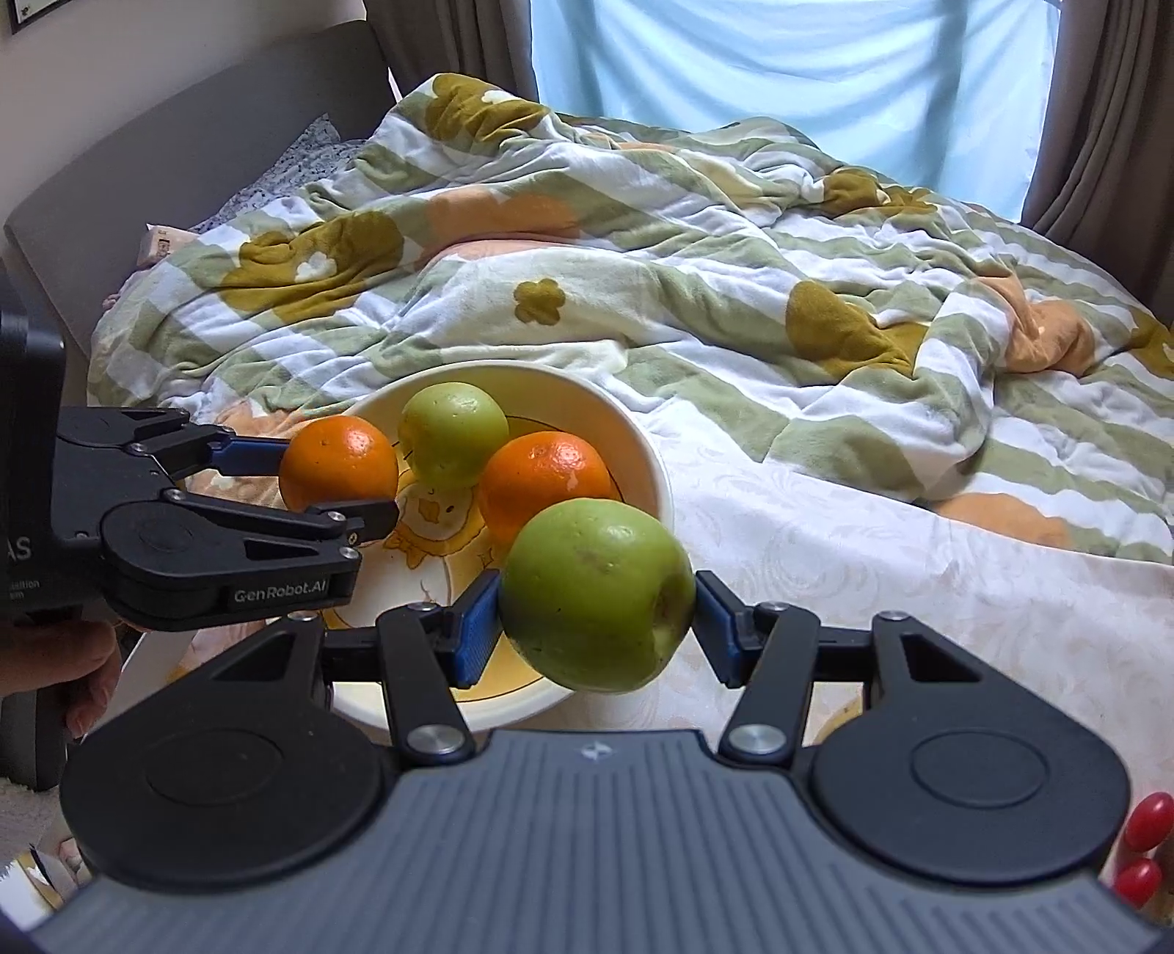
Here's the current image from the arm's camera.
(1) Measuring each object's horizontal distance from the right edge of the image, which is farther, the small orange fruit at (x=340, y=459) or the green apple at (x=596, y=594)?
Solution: The small orange fruit.
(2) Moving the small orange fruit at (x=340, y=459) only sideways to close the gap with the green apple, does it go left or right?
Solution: Right.
